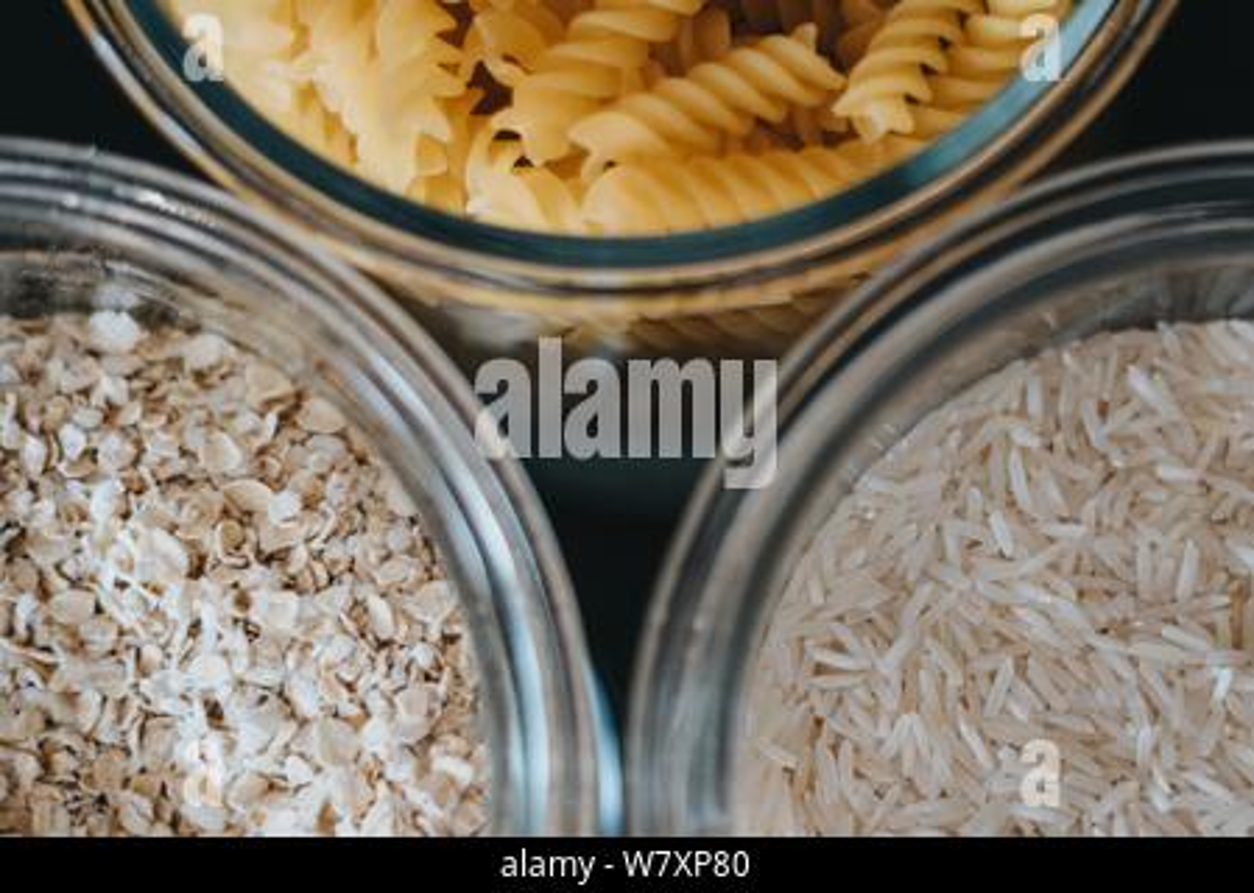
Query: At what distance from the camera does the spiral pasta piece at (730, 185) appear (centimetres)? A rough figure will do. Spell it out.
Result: Thirty-two centimetres
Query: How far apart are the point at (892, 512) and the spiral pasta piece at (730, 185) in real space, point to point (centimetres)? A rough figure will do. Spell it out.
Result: Four centimetres
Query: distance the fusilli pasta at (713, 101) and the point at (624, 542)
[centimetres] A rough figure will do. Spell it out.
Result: Six centimetres
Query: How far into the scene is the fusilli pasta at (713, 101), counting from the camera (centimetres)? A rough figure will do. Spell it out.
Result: Thirty-two centimetres
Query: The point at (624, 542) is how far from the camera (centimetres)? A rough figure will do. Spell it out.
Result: Thirty-five centimetres
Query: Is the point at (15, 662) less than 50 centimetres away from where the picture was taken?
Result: Yes
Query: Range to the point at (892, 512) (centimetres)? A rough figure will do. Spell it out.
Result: Thirty-three centimetres
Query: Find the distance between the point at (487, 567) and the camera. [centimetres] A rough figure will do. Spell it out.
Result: Thirty-three centimetres
